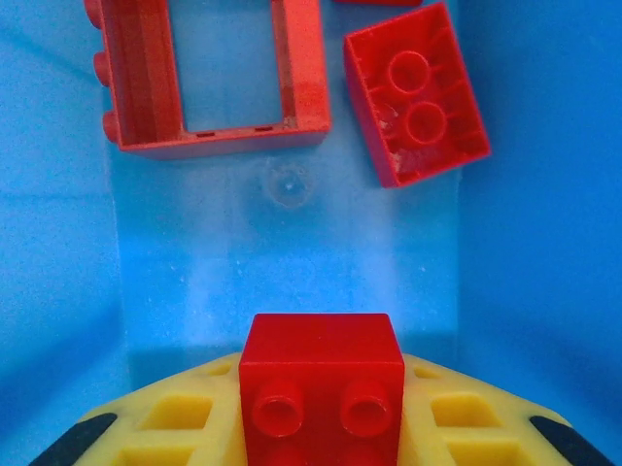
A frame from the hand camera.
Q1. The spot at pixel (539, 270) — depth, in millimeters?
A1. 107 millimeters.

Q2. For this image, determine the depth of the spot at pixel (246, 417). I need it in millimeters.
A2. 67 millimeters.

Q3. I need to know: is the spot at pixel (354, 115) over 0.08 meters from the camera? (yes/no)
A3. Yes.

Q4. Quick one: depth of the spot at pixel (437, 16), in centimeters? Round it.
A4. 12 centimeters.

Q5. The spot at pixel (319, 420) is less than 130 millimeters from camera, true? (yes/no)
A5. Yes.

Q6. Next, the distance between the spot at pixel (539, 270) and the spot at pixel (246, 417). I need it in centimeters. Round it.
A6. 9 centimeters.

